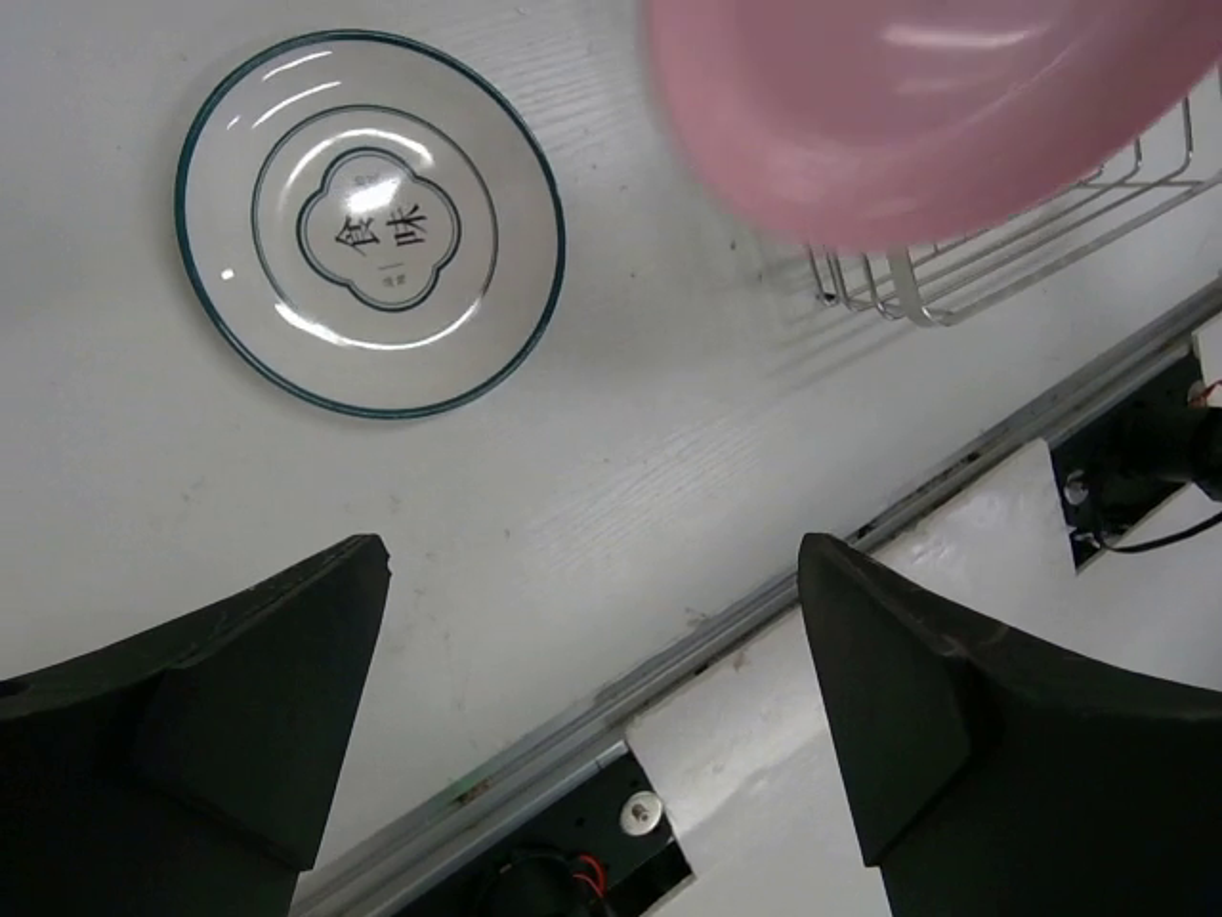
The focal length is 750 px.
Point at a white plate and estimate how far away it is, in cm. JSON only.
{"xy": [371, 220], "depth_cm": 36.4}
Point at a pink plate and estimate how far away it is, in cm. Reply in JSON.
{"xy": [860, 125], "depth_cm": 24.2}
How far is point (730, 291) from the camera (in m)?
0.460
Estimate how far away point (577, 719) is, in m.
0.453
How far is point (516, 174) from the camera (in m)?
0.388
